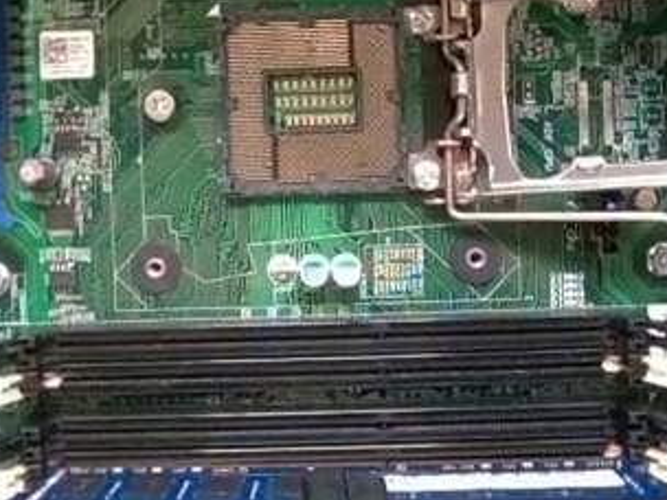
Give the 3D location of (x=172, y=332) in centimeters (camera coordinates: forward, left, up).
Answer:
(19.8, 3.7, -1.9)

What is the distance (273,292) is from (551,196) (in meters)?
0.07

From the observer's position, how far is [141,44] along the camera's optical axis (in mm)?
200

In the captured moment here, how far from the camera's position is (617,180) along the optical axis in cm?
18.5

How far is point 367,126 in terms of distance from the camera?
20.1 cm

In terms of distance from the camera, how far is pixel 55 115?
0.657 ft

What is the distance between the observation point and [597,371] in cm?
20.1

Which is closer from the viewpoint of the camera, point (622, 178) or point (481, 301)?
point (622, 178)

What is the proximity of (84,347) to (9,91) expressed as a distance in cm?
6.3

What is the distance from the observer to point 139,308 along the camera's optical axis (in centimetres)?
20.3

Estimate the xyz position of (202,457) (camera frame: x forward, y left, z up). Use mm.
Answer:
(198, 30, -48)

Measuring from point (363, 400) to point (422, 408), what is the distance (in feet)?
0.04

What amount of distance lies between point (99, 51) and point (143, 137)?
0.89 inches

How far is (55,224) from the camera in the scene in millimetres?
201

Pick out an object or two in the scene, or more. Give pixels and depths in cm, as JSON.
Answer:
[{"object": "open CPU socket", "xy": [314, 101], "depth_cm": 20.1}, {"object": "ram", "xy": [238, 487], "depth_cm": 18.4}]

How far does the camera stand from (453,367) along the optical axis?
20.0 centimetres
